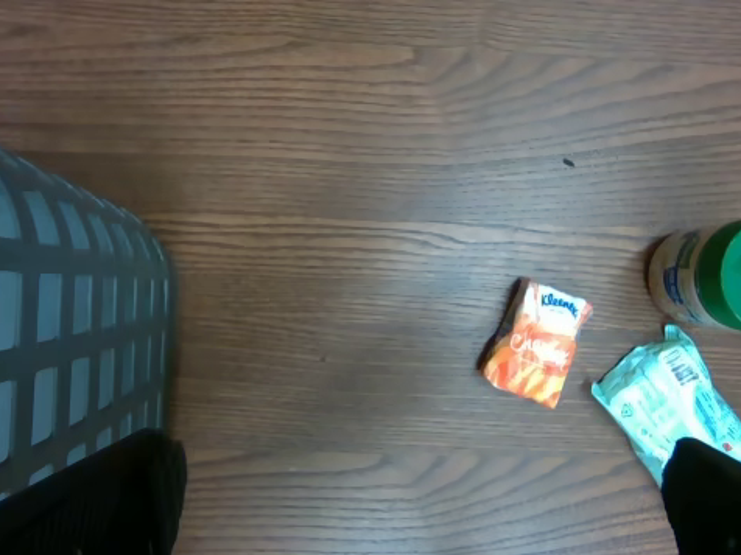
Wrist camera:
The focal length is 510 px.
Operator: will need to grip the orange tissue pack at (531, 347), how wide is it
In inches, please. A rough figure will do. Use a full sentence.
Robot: Width-wise, the orange tissue pack at (531, 347) comes in at 2 in.
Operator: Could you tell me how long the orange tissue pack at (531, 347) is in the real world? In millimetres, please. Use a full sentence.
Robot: The real-world length of the orange tissue pack at (531, 347) comes to approximately 73 mm.
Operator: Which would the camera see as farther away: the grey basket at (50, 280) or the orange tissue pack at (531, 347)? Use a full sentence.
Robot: Comparing how far the grey basket at (50, 280) and the orange tissue pack at (531, 347) are from the camera, the farther is the orange tissue pack.
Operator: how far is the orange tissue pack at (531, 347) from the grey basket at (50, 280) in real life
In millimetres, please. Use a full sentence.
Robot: The distance of the grey basket at (50, 280) from the orange tissue pack at (531, 347) is about 256 mm.
